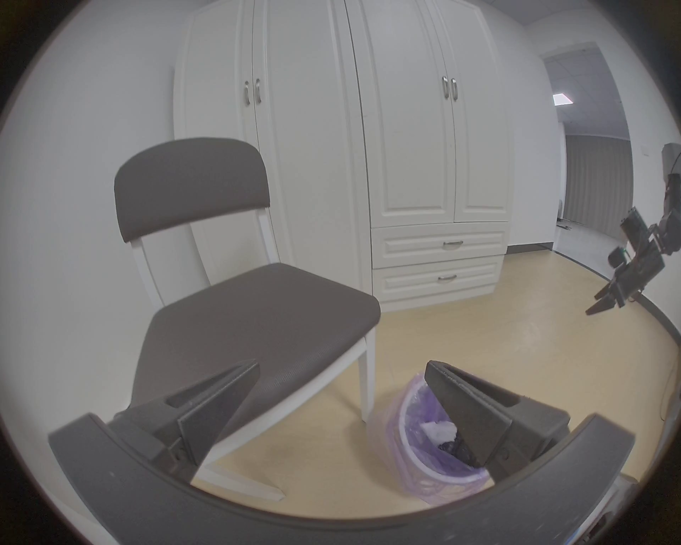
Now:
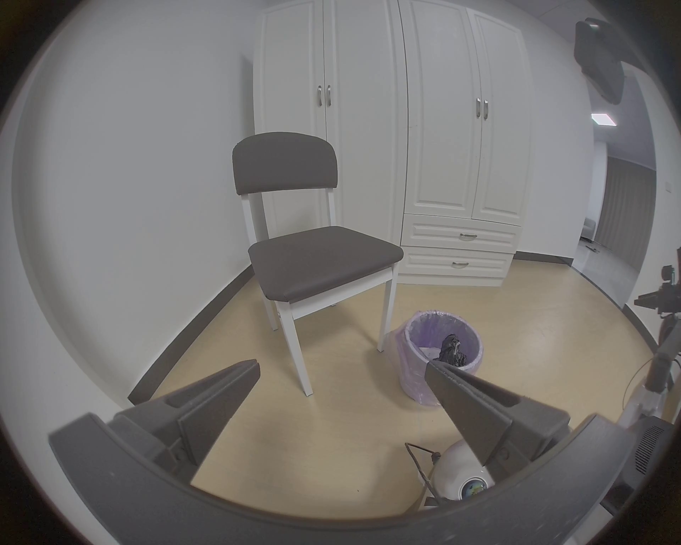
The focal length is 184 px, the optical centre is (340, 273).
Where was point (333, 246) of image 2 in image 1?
[256, 312]
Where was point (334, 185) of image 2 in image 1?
[266, 203]
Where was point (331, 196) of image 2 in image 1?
[264, 220]
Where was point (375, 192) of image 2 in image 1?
[329, 205]
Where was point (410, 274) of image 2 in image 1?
[390, 300]
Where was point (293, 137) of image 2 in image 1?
[197, 144]
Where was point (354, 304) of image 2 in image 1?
hidden
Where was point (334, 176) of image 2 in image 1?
[263, 191]
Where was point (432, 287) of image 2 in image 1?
[417, 311]
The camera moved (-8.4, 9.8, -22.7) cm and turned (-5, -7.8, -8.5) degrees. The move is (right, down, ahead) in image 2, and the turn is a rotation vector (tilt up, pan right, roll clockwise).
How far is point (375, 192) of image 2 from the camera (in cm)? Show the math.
Match in image 1: (329, 205)
Lens distortion: small
With the camera's turn undone = (329, 205) rotated by (5, 7.8, 8.5) degrees = (366, 187)
Disparity in x = 366 - 375 = -9 px, too small to triangulate
Depth ≈ 89.3 cm
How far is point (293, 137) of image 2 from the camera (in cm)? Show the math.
Match in image 1: (197, 144)
Lens distortion: too large to triangulate
Depth ≈ 54.9 cm
